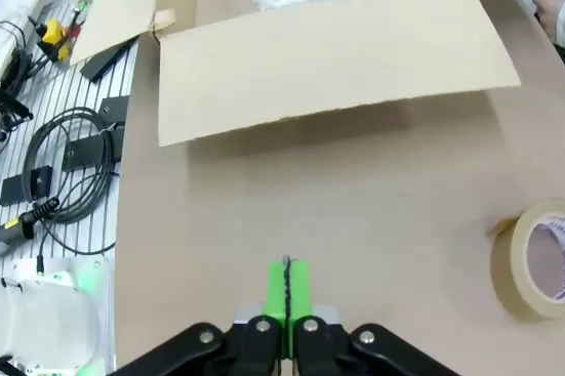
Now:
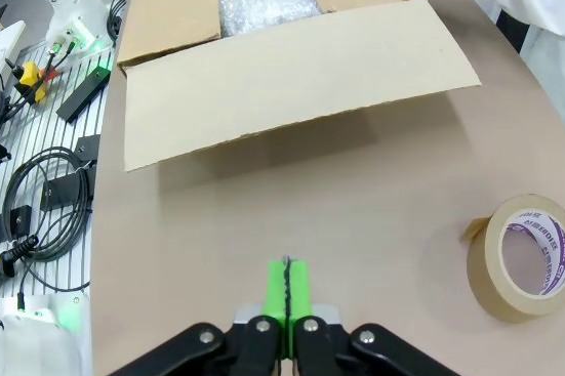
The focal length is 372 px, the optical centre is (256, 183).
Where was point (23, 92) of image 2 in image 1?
[45, 50]
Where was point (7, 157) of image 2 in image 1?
[29, 117]
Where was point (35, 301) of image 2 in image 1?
[54, 264]
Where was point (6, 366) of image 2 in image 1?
[25, 332]
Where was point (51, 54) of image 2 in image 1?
[76, 12]
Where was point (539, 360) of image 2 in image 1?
[548, 360]
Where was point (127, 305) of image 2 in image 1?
[151, 275]
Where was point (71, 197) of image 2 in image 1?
[94, 158]
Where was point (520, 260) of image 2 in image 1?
[541, 261]
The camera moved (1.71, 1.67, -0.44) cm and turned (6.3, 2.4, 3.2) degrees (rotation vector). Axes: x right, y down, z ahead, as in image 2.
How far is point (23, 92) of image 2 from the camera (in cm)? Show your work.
Match in image 1: (45, 50)
Lens distortion: too large to triangulate
Depth by eye ≈ 76.5 cm
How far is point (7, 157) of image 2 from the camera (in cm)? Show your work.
Match in image 1: (29, 117)
Lens distortion: too large to triangulate
Depth by eye ≈ 62.7 cm
